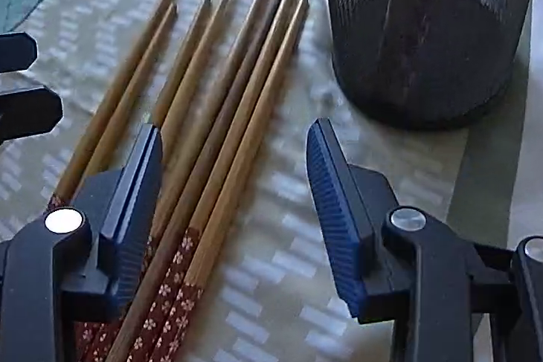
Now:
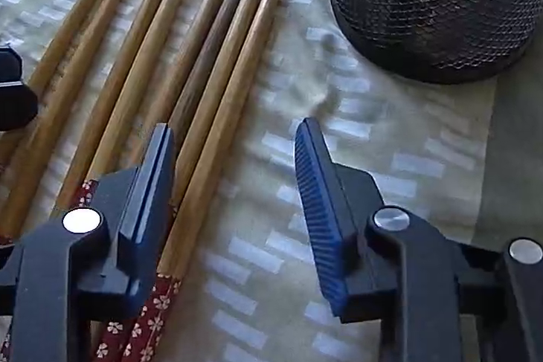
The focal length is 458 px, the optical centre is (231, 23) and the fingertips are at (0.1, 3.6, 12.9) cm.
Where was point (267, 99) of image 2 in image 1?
[276, 145]
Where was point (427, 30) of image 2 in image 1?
[407, 87]
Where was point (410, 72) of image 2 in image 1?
[394, 122]
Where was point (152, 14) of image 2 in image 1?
[182, 72]
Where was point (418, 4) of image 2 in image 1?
[400, 66]
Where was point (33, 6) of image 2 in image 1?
[78, 60]
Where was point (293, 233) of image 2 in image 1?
[293, 252]
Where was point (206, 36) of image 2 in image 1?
[228, 91]
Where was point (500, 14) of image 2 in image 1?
[472, 73]
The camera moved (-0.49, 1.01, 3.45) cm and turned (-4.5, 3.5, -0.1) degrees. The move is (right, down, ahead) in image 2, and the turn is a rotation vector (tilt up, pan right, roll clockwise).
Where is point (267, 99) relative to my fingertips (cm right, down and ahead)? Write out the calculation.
Match in image 1: (276, 145)
Lens distortion: small
Without the rotation = (276, 145) rotated by (4.5, -3.5, 0.1) degrees = (247, 107)
Disparity in x = 247 - 267 = -20 px
Pixels from centre = 247 - 231 = 16 px
Depth = (focal length * move right - pixels from centre * move ahead) / disparity = (458 * (-0.49) - 16 * 3.45) / (-20) = (-224.42 - 55.2) / (-20) = -279.62 / (-20) = 14.0 cm
Right of the camera = (x - centre x) * depth / focal length = (267 - 231) * 14.0 / 458 = 1.1 cm
Down from the camera = (y - centre y) * depth / focal length = (99 - 23) * 14.0 / 458 = 2.3 cm
From the fingertips = (right, down, depth) - fingertips = (1.1, 2.3, 14.0) - (0.1, 3.6, 12.9) = (1.0, -1.3, 1.1) cm
Between the fingers? maybe
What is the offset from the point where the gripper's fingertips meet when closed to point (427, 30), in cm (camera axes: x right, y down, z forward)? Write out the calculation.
Match in image 1: (407, 87)
Lens distortion: large, but it has little effect on this depth
Without the rotation = (407, 87) rotated by (4.5, -3.5, 0.1) degrees = (374, 50)
Disparity in x = 374 - 427 = -53 px
Pixels from centre = 374 - 231 = 143 px
Depth = (focal length * move right - pixels from centre * move ahead) / disparity = (458 * (-0.49) - 143 * 3.45) / (-53) = (-224.42 - 493.35) / (-53) = -717.77 / (-53) = 13.5 cm
Right of the camera ~ 6.2 cm
Down from the camera ~ 0.2 cm
From the fingertips = (right, down, depth) - fingertips = (6.2, 0.2, 13.5) - (0.1, 3.6, 12.9) = (6.1, -3.4, 0.6) cm
Between the fingers? no
